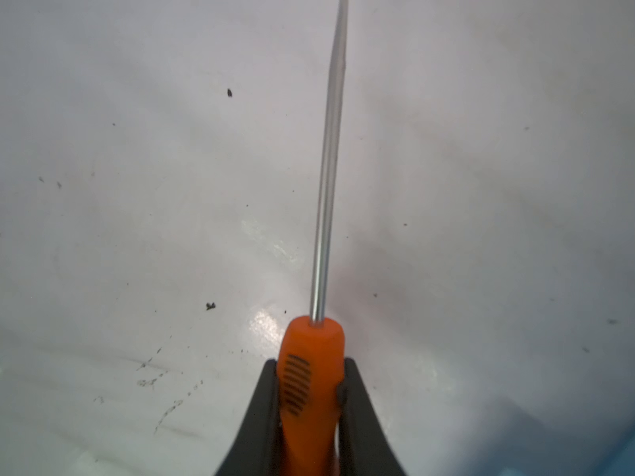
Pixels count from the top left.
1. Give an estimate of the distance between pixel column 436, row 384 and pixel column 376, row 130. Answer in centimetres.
10.8 centimetres
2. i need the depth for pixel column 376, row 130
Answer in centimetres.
11.3 centimetres
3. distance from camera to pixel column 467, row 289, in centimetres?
11.6 centimetres
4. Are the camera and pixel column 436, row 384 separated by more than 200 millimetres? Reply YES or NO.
NO
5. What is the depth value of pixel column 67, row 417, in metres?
0.167 metres
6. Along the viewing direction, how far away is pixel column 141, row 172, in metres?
0.134 metres
